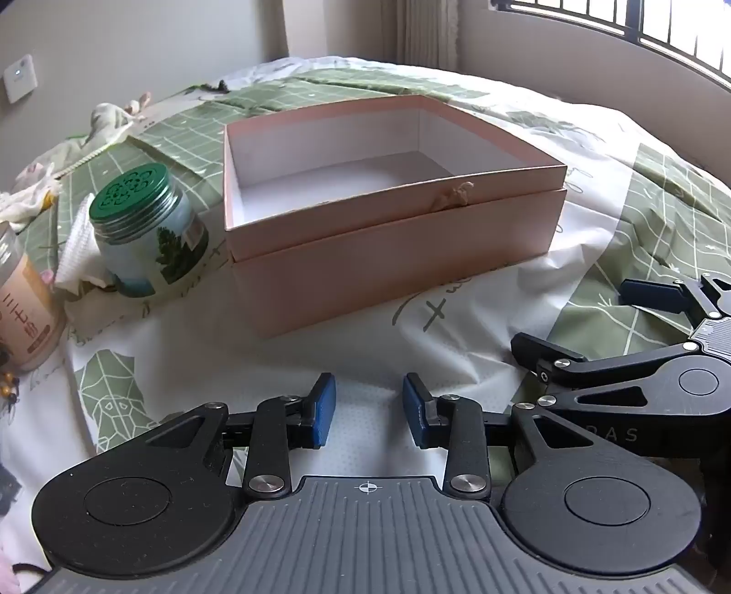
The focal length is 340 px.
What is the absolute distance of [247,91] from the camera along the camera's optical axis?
0.621m

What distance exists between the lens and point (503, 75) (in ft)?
4.263

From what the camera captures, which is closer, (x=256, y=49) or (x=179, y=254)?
(x=179, y=254)

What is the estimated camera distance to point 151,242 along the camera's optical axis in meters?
0.186

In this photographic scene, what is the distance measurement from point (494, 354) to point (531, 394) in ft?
0.100

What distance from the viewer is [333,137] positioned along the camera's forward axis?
0.305 metres

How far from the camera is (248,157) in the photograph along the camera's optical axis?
0.938 feet

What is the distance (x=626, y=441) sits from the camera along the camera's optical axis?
0.279 feet

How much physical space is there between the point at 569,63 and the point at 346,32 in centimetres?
110.3

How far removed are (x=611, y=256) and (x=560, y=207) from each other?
0.063m

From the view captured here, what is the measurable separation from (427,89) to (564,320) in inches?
21.31

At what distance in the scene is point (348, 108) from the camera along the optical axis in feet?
0.946

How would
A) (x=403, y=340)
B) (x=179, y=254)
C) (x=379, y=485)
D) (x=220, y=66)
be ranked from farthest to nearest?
(x=220, y=66)
(x=179, y=254)
(x=403, y=340)
(x=379, y=485)

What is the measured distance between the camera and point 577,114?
476 mm

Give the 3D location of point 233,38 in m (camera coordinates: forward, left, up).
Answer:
(1.065, 0.572, 1.137)

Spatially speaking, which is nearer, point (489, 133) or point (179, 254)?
point (179, 254)

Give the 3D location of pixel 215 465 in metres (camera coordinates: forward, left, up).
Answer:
(0.072, 0.037, -0.040)
